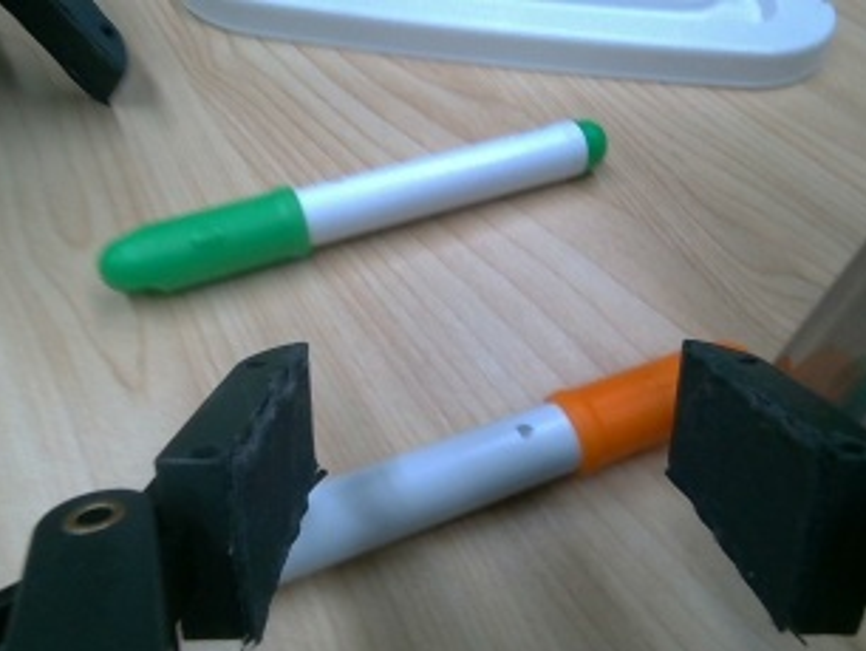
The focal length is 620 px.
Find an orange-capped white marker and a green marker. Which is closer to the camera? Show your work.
Orange-capped white marker: pixel (607, 420), depth ≈ 12.3 cm
Green marker: pixel (239, 236), depth ≈ 14.3 cm
Depths: 12.3 < 14.3
Closer to the camera: orange-capped white marker
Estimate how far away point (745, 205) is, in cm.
17.8
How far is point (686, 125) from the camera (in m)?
0.197
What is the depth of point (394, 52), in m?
0.210
